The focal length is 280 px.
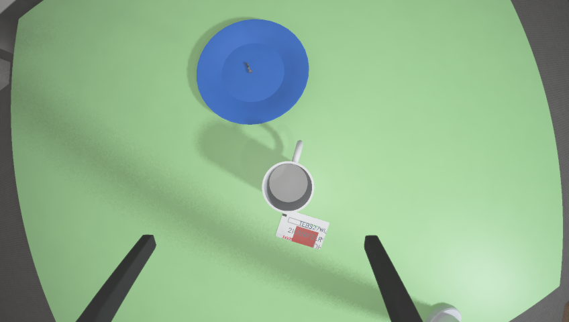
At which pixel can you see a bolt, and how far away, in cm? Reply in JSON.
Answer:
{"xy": [249, 68], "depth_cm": 49.2}

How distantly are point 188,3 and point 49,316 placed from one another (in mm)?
2050

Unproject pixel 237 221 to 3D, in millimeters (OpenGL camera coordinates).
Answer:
(-86, -111, -497)

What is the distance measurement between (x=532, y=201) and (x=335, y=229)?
1.663 ft

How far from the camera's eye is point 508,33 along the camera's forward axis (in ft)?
1.618

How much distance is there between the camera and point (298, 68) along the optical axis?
486 millimetres

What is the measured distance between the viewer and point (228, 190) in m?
0.498

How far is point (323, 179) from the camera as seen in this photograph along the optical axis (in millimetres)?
495

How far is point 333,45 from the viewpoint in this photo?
50.0 cm

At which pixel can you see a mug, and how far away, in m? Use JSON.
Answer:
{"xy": [288, 184], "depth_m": 0.492}

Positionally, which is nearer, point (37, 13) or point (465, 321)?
point (465, 321)

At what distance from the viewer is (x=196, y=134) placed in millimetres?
501

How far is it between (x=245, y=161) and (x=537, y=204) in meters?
0.701

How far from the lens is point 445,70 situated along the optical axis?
49.5 centimetres

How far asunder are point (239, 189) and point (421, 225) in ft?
1.168

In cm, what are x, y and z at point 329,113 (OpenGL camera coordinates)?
(8.1, 8.6, -49.8)

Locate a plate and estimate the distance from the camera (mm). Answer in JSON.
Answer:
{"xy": [267, 79], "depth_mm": 497}

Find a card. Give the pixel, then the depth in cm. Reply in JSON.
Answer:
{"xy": [302, 229], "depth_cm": 49.4}

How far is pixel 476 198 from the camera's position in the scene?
0.489 metres
